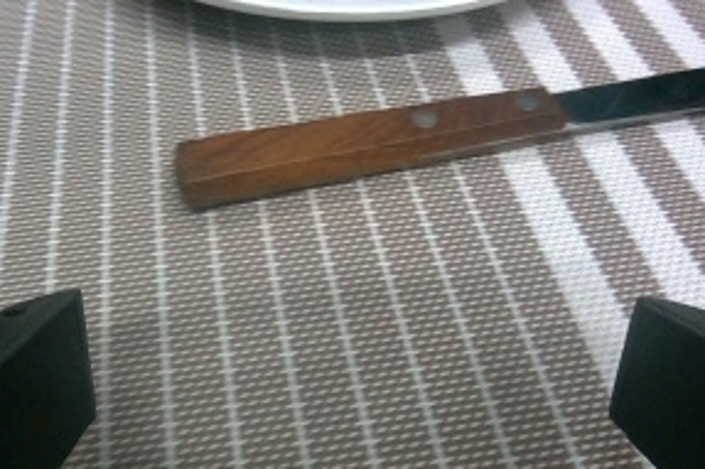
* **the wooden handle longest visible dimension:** 0.102 m
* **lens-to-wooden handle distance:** 0.131 m
